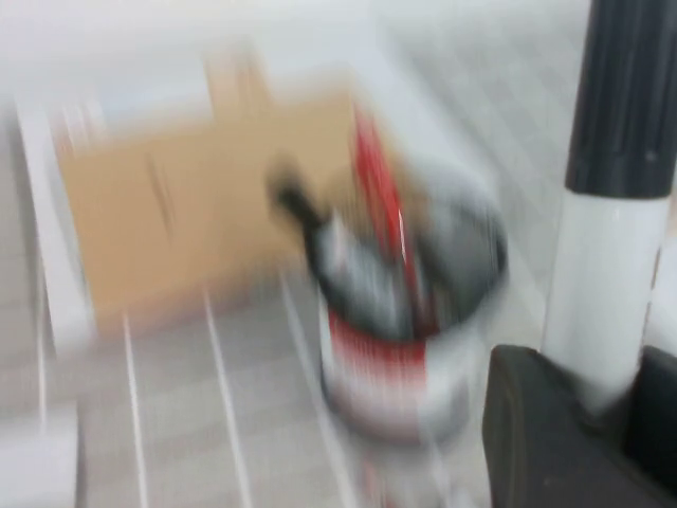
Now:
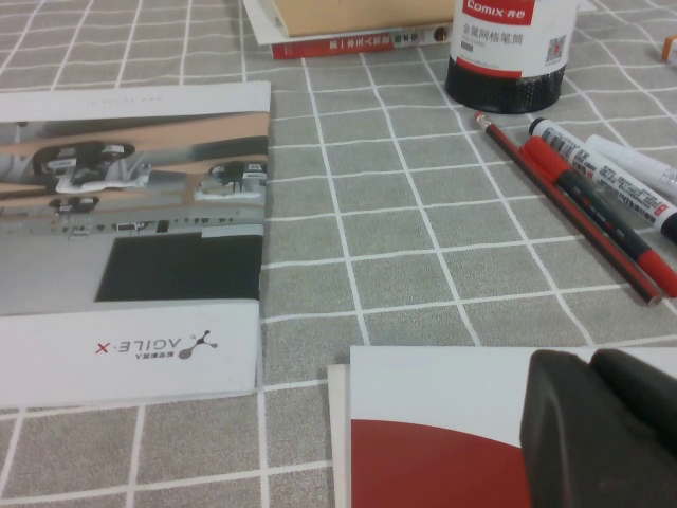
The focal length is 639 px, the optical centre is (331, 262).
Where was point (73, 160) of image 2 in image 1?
out of view
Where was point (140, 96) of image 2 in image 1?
out of view
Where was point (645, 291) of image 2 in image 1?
out of view
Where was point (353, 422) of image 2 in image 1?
out of view
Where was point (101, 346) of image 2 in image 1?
out of view
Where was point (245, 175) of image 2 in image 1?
out of view
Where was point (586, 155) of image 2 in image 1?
out of view
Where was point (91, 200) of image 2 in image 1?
out of view
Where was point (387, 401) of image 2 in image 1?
out of view
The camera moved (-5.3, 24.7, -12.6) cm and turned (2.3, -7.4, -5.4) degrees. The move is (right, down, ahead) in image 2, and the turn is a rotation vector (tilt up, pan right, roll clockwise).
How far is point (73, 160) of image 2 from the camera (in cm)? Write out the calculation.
Match in image 1: out of view, so can't triangulate
Depth ≈ 40.6 cm
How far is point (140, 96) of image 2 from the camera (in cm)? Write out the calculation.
Match in image 1: out of view, so can't triangulate
Depth ≈ 46.9 cm
